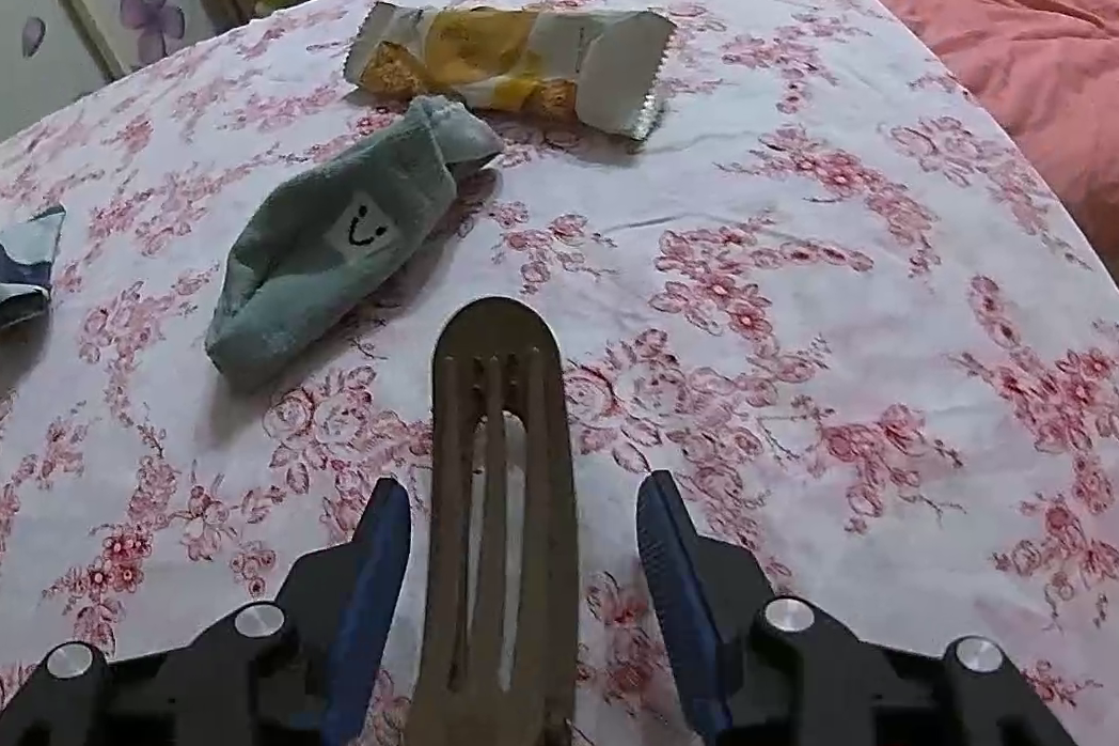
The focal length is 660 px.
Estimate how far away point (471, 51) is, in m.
0.239
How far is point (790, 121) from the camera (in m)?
0.204
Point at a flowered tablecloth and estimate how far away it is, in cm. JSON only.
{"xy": [849, 234], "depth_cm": 16.9}
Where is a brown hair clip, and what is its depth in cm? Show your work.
Position in the image: (497, 544)
Edge pixels: (429, 541), (578, 552)
Apparent size = √((578 − 429)² + (552 − 541)²) = 149 px
Physical size ≈ 2.7 cm
Depth = focal length × physical size ÷ apparent size = 660 × 2.7 ÷ 149 = 12.0 cm
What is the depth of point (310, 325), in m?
0.177
